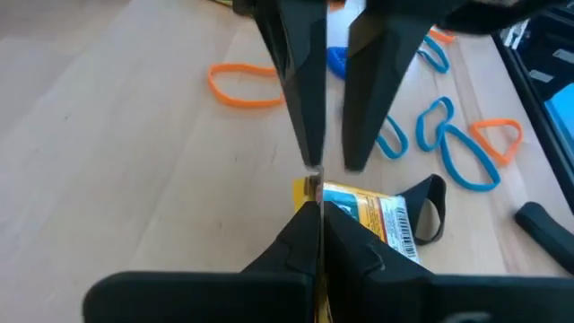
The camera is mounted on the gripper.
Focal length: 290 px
* **pixel (322, 80) z-depth (cm):** 10.1
* **closer to camera (pixel (447, 79) vs pixel (100, 224)):** pixel (100, 224)
* **distance camera to pixel (102, 103) (cm):** 18.8
* **excess range of pixel (157, 242) relative to pixel (304, 228) (cm):** 7.2
* **pixel (215, 192)–pixel (102, 103) distance (cm):** 9.7
* **est. distance pixel (304, 228) to pixel (157, 242) (cm):** 10.6
* **pixel (215, 192) z-depth (cm):** 17.6
